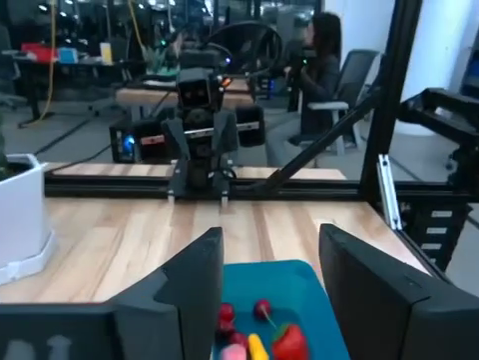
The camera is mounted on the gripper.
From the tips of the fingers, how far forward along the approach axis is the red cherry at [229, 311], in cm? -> ~20.5 cm
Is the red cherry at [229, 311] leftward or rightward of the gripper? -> left
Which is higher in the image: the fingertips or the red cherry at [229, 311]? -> the fingertips
